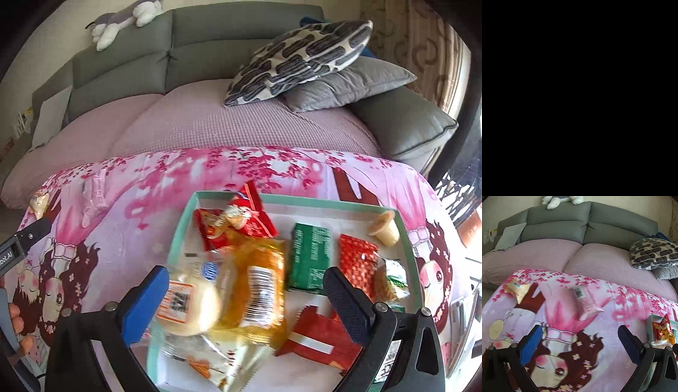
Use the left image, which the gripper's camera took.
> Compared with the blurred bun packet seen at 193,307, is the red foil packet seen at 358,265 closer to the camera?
No
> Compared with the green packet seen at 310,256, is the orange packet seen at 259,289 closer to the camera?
Yes
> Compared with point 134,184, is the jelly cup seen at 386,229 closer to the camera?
Yes
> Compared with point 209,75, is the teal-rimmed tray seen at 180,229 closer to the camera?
Yes
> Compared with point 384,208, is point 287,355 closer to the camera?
Yes
